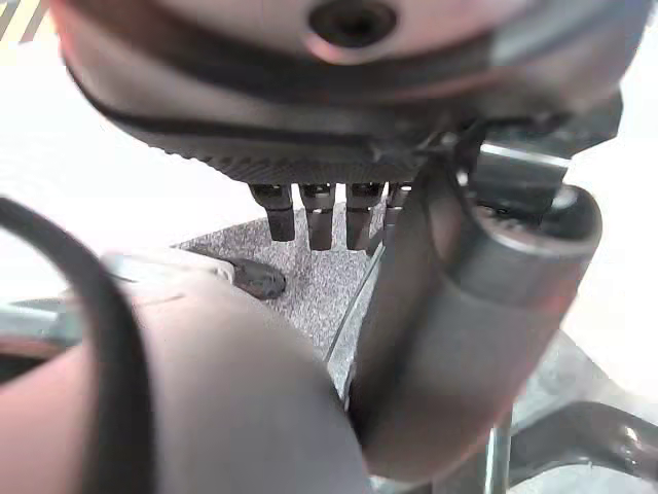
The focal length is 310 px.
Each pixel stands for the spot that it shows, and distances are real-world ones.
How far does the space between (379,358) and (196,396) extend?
0.135 ft

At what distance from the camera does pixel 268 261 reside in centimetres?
63.3

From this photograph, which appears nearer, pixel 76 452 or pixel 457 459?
pixel 76 452

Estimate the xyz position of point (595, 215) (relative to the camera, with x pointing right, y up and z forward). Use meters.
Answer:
(0.048, 0.009, 0.059)

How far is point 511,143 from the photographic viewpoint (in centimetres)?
5.4

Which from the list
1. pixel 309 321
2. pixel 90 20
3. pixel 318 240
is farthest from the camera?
pixel 309 321

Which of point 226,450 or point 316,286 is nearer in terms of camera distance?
point 226,450

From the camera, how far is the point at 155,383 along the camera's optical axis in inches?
2.47

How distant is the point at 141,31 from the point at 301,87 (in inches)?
0.91

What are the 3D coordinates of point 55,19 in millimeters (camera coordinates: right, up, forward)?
(-44, 37, 46)

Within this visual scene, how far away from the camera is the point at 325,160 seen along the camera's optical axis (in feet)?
0.224

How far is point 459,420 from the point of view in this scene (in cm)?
7.5

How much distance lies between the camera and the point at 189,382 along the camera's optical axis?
0.067 m

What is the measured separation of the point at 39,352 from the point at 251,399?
0.080m

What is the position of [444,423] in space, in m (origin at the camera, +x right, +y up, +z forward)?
(0.024, -0.039, 0.076)

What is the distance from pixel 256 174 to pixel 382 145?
0.037 meters

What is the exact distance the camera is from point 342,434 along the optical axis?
80 millimetres

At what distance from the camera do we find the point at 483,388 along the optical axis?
0.224ft

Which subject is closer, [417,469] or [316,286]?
[417,469]

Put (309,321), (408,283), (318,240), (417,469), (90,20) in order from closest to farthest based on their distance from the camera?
(90,20)
(408,283)
(417,469)
(318,240)
(309,321)

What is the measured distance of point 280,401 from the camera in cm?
7.2

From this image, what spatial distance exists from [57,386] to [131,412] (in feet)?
0.120

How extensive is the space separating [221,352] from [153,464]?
0.025 meters
